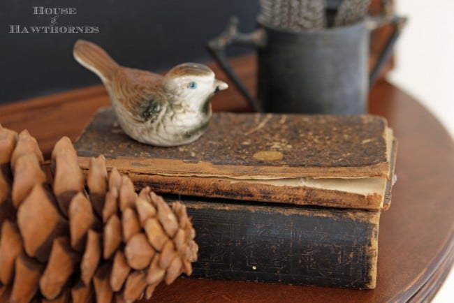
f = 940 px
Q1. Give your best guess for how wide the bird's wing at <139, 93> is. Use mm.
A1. Approximately 29 millimetres.

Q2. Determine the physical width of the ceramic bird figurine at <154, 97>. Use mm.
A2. roughly 50 millimetres

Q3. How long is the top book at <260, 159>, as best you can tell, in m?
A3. 0.181 metres.

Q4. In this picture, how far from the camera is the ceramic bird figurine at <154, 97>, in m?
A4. Depth: 0.547 metres.

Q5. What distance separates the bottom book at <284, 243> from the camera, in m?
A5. The depth is 0.521 metres.

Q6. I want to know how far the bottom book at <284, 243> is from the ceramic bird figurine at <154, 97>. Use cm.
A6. About 11.4 centimetres, straight-line.

